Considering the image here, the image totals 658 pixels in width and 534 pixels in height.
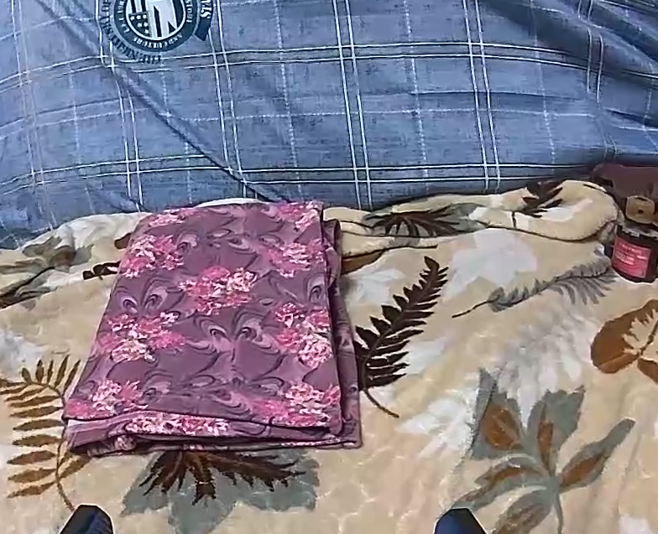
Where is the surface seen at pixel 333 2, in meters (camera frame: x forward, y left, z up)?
(0.581, -0.014, 0.329)

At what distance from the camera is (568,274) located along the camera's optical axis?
1.653 ft

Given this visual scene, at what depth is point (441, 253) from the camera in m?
0.561

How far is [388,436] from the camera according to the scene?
359 mm

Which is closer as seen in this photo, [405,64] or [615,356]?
[615,356]

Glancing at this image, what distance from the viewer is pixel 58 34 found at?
0.600 meters

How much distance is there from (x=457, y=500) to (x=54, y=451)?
12.52 inches

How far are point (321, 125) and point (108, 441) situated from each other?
434 millimetres

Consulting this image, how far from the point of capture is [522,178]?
59.5cm

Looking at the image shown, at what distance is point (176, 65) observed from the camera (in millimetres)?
609

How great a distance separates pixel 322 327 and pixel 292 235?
0.124 metres

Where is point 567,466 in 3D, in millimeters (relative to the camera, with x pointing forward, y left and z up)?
(329, -179, -135)

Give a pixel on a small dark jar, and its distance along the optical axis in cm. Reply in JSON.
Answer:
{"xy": [636, 251], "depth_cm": 50.6}

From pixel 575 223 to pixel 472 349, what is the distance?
0.276 meters

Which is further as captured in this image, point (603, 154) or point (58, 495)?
point (603, 154)

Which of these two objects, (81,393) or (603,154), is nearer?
(81,393)

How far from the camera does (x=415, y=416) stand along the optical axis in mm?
363

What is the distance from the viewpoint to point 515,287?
48.7 cm
